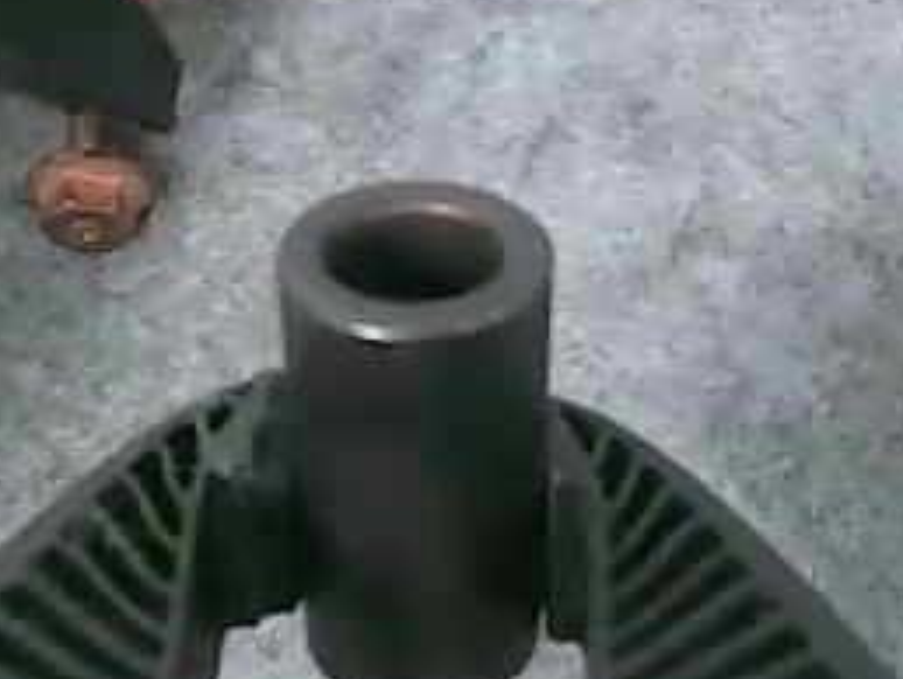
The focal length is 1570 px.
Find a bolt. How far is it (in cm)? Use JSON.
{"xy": [96, 138], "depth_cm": 26.2}
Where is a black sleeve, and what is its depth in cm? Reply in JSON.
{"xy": [418, 379], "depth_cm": 11.1}
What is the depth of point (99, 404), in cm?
25.3
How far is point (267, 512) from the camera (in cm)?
12.1
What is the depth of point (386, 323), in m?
0.11
